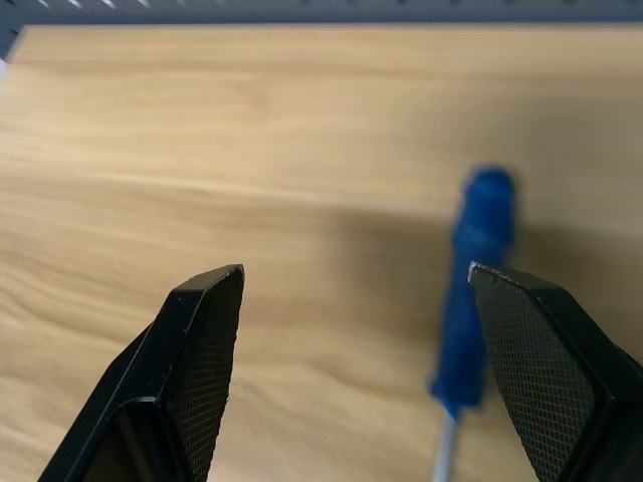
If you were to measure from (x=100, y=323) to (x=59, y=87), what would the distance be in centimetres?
16.0

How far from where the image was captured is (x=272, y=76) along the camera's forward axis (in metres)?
0.212

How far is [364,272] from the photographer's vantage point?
161mm

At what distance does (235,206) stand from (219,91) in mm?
73

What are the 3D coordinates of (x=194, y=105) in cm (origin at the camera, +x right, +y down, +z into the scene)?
(-6.8, -7.4, 21.6)

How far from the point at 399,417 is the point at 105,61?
0.261 metres

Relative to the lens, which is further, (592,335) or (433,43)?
(433,43)

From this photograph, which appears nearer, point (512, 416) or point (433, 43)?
point (512, 416)

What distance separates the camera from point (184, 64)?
0.230 meters

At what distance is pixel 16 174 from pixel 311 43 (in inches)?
7.25

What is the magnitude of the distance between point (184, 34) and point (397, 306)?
0.685ft

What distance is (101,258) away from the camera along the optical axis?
195 mm

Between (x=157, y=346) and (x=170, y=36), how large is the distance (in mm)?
238

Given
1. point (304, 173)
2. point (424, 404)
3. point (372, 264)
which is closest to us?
point (424, 404)

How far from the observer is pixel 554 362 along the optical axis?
68 mm

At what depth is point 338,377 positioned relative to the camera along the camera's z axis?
150 mm

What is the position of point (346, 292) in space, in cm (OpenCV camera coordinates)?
(1.1, 2.0, 16.0)

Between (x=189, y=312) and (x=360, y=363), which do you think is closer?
(x=189, y=312)

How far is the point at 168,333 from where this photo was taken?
6.8 centimetres

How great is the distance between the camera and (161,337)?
0.067 m

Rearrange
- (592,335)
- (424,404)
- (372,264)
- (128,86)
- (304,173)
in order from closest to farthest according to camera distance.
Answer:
(592,335)
(424,404)
(372,264)
(304,173)
(128,86)

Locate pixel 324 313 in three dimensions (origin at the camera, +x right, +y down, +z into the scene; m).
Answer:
(0.002, 0.029, 0.159)

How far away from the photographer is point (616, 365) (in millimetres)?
61
